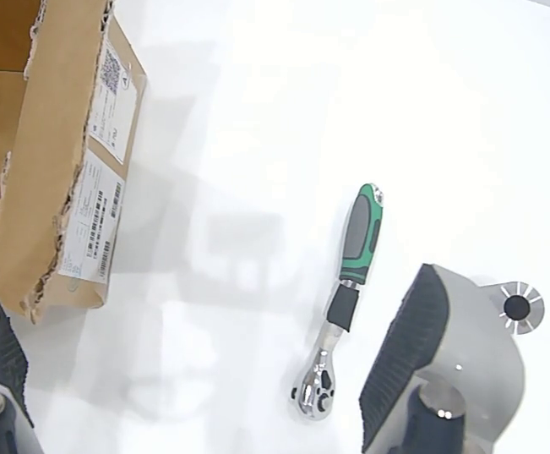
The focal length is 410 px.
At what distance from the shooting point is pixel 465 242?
1.214 feet

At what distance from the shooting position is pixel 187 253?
374 millimetres

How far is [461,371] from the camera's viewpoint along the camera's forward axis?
0.275 ft

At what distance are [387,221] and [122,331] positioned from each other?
0.853ft

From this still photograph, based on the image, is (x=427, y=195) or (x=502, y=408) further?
(x=427, y=195)

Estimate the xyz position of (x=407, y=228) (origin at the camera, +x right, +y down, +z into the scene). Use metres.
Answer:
(0.115, 0.004, 0.373)

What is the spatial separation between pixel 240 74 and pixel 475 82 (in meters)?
0.217

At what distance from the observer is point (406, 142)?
38.7 centimetres

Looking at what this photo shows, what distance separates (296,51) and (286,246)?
0.191m

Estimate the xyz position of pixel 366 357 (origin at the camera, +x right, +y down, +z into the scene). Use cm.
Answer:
(7.7, 11.4, 35.4)

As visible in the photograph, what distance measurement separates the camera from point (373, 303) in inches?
14.27

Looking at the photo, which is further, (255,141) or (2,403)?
(255,141)

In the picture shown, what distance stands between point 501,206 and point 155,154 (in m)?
0.318

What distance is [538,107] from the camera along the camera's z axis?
0.389 m

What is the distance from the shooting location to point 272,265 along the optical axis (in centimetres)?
37.0

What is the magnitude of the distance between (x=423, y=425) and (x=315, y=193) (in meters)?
0.312

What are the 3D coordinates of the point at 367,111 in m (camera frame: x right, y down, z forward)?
(0.084, -0.104, 0.393)

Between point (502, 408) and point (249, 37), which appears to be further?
point (249, 37)

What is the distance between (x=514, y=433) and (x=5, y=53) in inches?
22.33

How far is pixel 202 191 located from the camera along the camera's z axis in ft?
1.260

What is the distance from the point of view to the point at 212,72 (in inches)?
15.94
